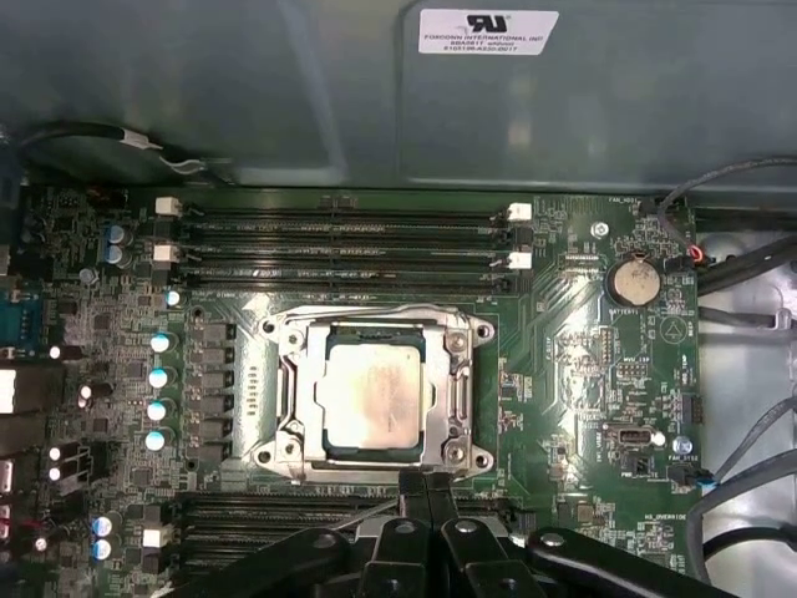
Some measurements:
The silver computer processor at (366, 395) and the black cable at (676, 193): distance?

I get 0.151 metres.

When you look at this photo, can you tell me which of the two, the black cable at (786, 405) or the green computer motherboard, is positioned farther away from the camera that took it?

Looks like the green computer motherboard.

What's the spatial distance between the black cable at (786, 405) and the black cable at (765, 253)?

Best guess: 0.094 metres.

